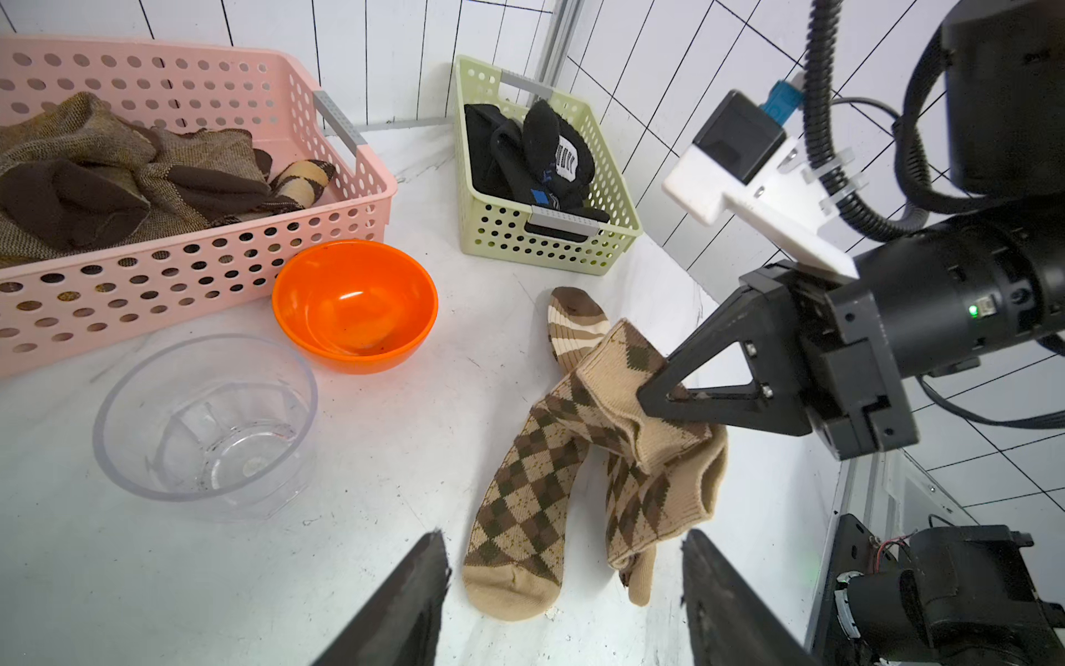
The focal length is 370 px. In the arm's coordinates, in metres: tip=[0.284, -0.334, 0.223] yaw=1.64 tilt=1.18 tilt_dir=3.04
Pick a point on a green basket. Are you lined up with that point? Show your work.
Green basket: pixel (493, 220)
Going straight down, the gripper lands at: (432, 613)
Offset right in the picture ≈ -0.005 m (measured in the arm's xy plane; from this camera angle, the point appears right of the landing spot)
Offset up in the picture ≈ 0.312 m
Picture right, in the arm's axes = (cos(yaw), sin(yaw)) = (cos(1.64), sin(1.64)) = (-0.069, 0.998)
Picture up, in the arm's axes = (-sin(yaw), cos(yaw)) = (-0.998, -0.069)
Move = offset right × picture right + offset up × picture up = -0.005 × (-0.069, 0.998) + 0.312 × (-0.998, -0.069) = (-0.311, -0.027) m
New position = tip + move = (0.284, -0.334) + (-0.311, -0.027) = (-0.027, -0.361) m
Distance to move = √((-0.311)² + (-0.027)²) = 0.312 m
Lined up (within 0.02 m)? 0.312 ≥ 0.02, so no
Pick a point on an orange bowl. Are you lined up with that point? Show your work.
Orange bowl: pixel (356, 303)
Going straight down, the gripper lands at: (432, 613)
Offset right in the picture ≈ -0.104 m
Offset up in the picture ≈ 0.200 m
Picture right, in the arm's axes = (cos(yaw), sin(yaw)) = (cos(1.64), sin(1.64)) = (-0.069, 0.998)
Picture up, in the arm's axes = (-sin(yaw), cos(yaw)) = (-0.998, -0.069)
Move = offset right × picture right + offset up × picture up = -0.104 × (-0.069, 0.998) + 0.200 × (-0.998, -0.069) = (-0.192, -0.118) m
New position = tip + move = (0.284, -0.334) + (-0.192, -0.118) = (0.092, -0.452) m
Distance to move = √((-0.192)² + (-0.118)²) = 0.225 m
Lined up (within 0.02 m)? 0.225 ≥ 0.02, so no
